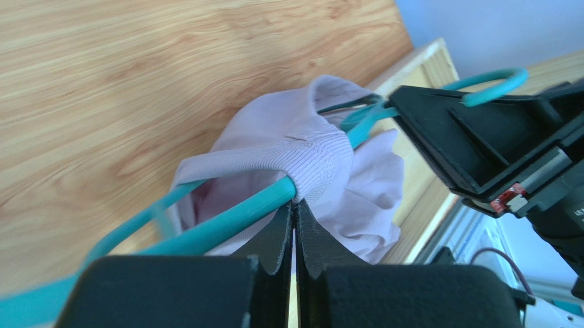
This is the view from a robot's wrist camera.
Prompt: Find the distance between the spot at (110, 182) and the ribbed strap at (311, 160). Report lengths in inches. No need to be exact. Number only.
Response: 9

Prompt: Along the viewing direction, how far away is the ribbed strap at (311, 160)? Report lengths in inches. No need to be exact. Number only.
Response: 6

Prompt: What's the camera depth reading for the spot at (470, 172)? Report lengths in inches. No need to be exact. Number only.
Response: 7

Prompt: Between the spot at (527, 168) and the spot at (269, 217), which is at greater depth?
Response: spot at (527, 168)

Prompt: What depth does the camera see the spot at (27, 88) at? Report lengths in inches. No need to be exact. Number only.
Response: 10

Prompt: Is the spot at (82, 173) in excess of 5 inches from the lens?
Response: yes

